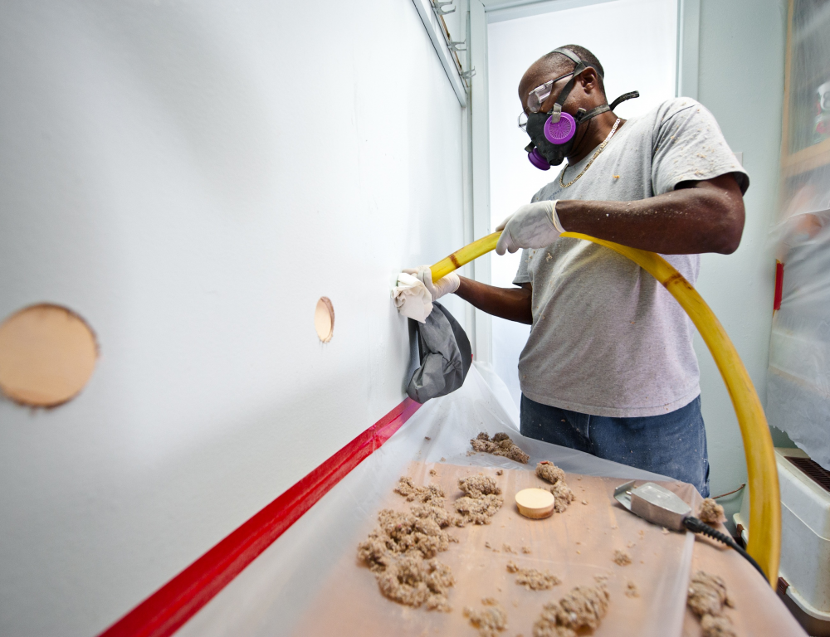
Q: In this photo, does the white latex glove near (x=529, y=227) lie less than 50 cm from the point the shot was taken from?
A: no
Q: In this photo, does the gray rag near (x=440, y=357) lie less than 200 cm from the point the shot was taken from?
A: yes
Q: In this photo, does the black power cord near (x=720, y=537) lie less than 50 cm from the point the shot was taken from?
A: no
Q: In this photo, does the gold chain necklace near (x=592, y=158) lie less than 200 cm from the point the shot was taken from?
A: yes
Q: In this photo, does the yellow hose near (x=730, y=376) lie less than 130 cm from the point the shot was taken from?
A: yes
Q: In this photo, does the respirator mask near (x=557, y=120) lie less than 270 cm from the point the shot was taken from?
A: yes
